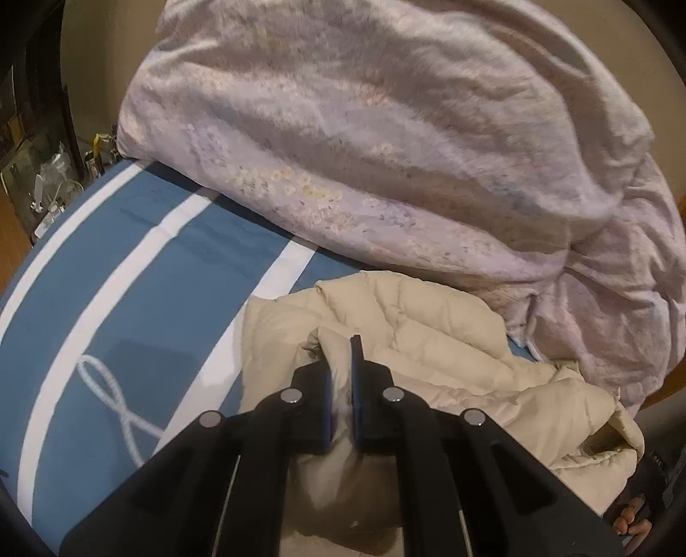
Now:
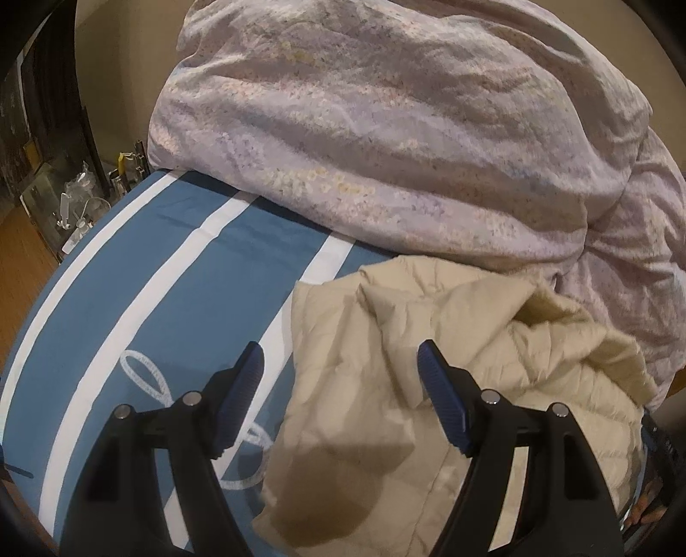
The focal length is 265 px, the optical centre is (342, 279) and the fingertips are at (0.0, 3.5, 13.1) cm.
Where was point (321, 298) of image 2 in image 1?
[273, 317]
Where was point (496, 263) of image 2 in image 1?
[467, 281]
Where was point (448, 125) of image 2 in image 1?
[428, 131]
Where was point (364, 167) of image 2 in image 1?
[332, 170]
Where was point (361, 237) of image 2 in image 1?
[323, 244]
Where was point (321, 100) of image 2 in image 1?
[292, 94]
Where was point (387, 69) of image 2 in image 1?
[368, 64]
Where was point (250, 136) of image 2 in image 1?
[215, 130]
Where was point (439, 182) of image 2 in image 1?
[413, 191]
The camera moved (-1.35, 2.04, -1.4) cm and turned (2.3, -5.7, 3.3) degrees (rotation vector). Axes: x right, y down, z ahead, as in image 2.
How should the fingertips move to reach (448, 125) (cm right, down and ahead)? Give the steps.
Same point in image 1: (428, 131)
Lens distortion: too large to triangulate
Depth by eye ≈ 19.3 cm
Right of the camera ≈ 9.4 cm
Down from the camera ≈ -13.8 cm
Offset = (right, down, depth) - fingertips = (9.4, -13.8, 19.3) - (0.0, 3.5, 13.1) = (9.4, -17.3, 6.2) cm
Between the fingers? no
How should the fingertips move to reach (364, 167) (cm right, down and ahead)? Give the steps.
Same point in image 1: (332, 170)
Lens distortion: too large to triangulate
Depth by eye ≈ 24.4 cm
Right of the camera ≈ 2.2 cm
Down from the camera ≈ -11.1 cm
Offset = (right, down, depth) - fingertips = (2.2, -11.1, 24.4) - (0.0, 3.5, 13.1) = (2.2, -14.6, 11.3) cm
Between the fingers? no
